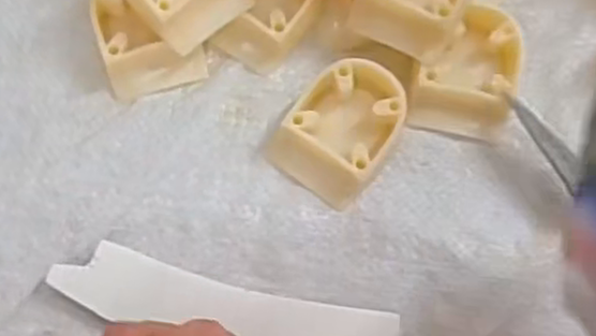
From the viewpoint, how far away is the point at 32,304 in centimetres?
32.1

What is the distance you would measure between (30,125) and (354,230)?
0.156 meters

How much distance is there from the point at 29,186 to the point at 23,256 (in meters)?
0.032

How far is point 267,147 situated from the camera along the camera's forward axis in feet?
1.156

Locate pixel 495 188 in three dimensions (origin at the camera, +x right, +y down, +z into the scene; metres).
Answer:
(0.089, 0.009, 0.354)

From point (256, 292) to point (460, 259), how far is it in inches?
3.52

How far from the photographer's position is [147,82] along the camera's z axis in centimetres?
35.8

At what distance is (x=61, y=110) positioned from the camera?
355 millimetres

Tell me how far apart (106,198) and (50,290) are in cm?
4.6

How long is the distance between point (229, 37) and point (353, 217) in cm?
10.5

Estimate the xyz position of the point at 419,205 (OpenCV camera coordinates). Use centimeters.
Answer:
(5.4, 1.7, 35.0)

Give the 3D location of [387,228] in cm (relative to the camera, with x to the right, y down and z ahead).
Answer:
(3.9, 2.6, 34.5)

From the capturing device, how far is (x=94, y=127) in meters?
0.351

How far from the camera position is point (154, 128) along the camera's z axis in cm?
35.2

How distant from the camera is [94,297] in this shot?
321mm

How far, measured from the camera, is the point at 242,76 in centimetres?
36.5

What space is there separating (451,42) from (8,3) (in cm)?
21.4

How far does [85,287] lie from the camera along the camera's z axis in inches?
12.65
